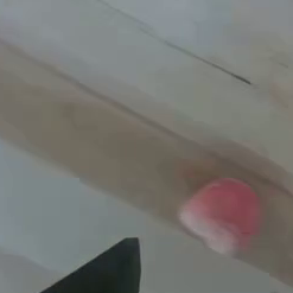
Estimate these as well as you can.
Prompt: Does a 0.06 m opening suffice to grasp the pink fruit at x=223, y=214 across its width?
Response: yes

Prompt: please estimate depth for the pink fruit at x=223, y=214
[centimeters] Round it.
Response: 15 cm

